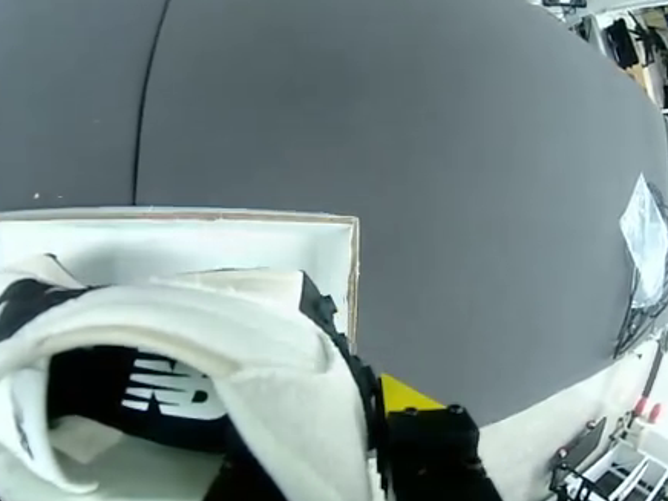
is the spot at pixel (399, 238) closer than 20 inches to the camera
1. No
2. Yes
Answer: 2
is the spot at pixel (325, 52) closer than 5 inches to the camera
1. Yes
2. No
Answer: 2
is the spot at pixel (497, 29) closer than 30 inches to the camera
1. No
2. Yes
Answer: 2
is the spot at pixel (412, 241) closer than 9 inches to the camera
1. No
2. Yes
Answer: 1
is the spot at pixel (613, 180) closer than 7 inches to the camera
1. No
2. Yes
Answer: 1
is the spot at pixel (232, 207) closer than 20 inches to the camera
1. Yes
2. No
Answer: 1
